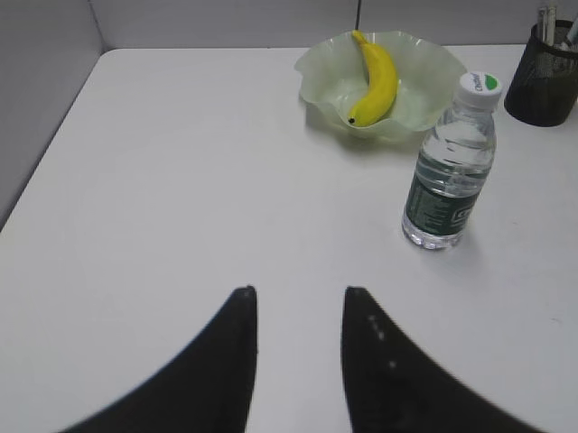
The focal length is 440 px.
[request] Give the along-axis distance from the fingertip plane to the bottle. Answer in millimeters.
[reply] Something like 242 mm.
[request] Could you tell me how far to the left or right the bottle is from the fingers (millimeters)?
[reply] 128 mm to the right, approximately.
